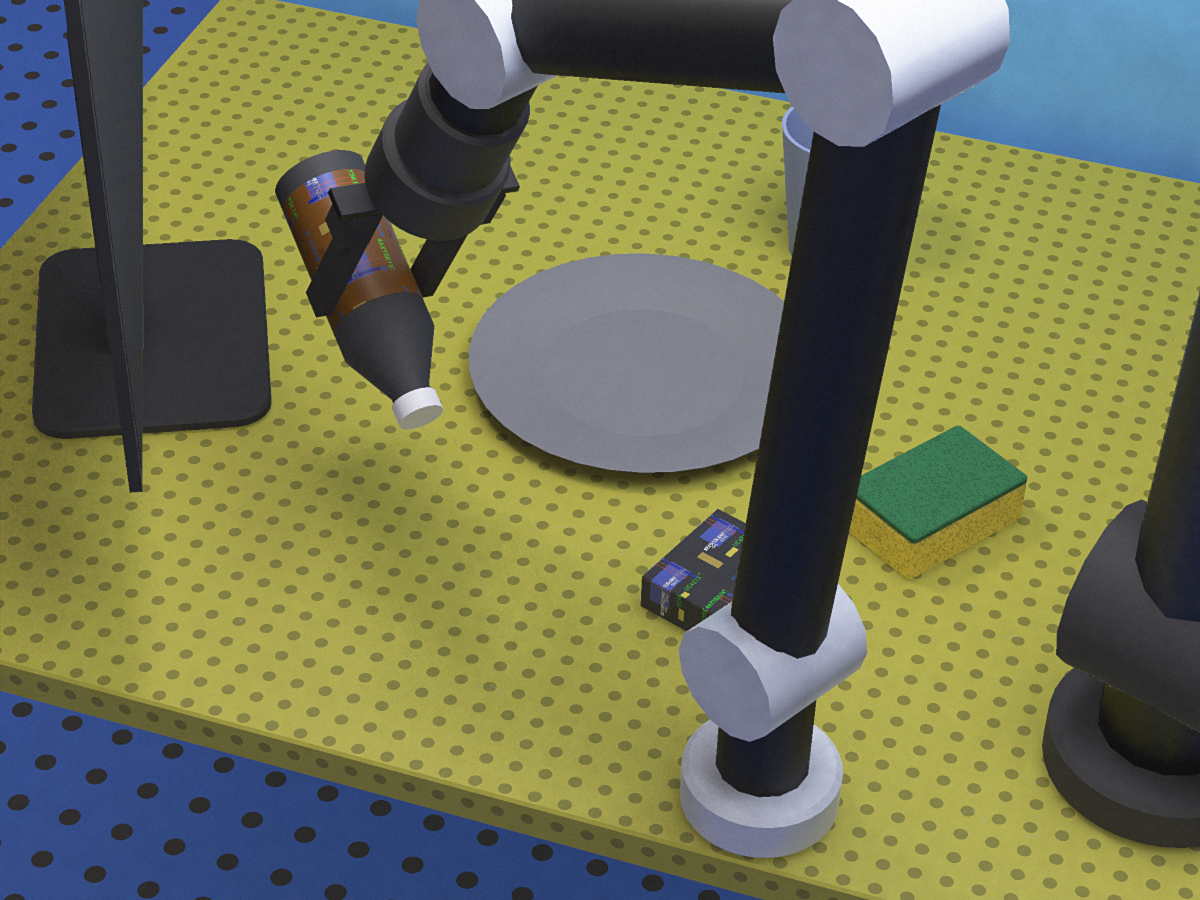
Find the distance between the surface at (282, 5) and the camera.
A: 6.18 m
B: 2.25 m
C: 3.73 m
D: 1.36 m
B
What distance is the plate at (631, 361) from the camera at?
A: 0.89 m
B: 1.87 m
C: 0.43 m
B
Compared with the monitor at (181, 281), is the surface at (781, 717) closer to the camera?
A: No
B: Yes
B
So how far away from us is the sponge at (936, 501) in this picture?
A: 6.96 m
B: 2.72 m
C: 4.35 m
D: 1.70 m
D
